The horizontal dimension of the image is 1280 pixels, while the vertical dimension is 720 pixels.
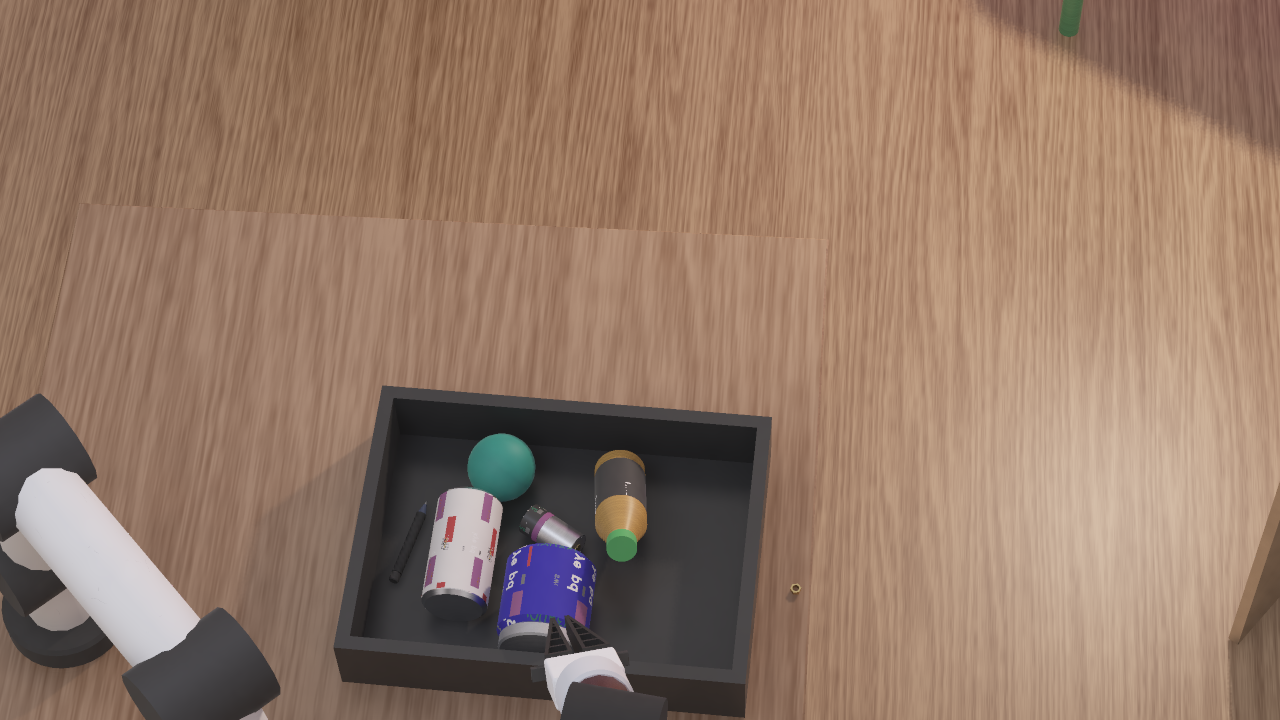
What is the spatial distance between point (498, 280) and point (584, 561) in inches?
15.97

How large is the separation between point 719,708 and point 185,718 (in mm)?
589

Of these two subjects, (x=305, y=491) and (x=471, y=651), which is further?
(x=305, y=491)

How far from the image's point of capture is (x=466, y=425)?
294.5 cm

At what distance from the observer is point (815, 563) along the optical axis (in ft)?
11.703

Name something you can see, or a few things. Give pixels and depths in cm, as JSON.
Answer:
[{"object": "can", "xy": [462, 554], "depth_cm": 282.3}, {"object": "battery", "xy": [550, 529], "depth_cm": 287.3}]

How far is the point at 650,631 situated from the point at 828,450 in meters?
0.855

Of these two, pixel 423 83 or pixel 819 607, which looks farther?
pixel 423 83

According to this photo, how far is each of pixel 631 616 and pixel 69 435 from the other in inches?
24.51

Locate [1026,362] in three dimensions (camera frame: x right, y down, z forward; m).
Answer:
(0.503, 0.003, 3.718)

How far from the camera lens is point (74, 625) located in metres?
2.826

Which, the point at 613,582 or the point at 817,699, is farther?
the point at 817,699

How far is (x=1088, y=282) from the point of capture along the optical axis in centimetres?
378.2

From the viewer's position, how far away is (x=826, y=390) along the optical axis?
3.702m

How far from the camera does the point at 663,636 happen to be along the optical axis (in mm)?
2842

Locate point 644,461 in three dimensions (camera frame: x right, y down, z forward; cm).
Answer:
(0.5, 10.5, 295.1)

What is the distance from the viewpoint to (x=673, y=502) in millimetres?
2924

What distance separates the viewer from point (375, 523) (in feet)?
9.406
